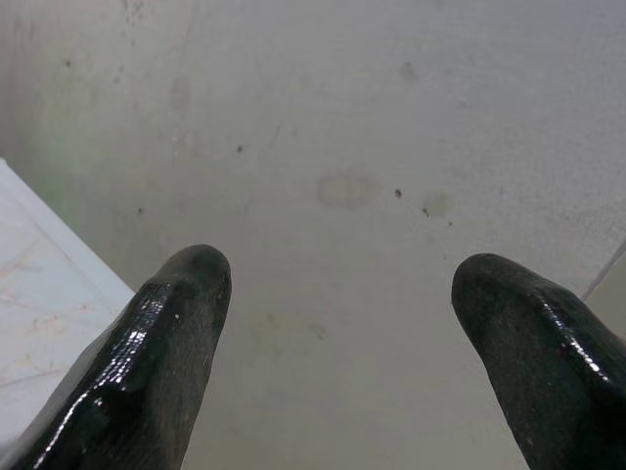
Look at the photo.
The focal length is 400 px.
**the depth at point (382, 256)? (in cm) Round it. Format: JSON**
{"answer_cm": 43}

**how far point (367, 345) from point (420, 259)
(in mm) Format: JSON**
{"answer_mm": 115}

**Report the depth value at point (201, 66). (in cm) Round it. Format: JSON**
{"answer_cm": 61}

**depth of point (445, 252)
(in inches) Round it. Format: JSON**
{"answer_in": 15}

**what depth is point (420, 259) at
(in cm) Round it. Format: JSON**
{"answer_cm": 41}

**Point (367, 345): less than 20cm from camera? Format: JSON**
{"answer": false}

